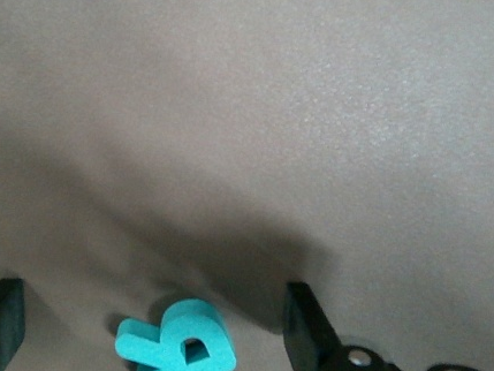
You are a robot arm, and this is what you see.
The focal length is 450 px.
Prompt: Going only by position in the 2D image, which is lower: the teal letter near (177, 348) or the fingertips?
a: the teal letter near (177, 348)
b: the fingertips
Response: a: the teal letter near (177, 348)

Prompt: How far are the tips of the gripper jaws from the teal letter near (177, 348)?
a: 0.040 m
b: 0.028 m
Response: b: 0.028 m

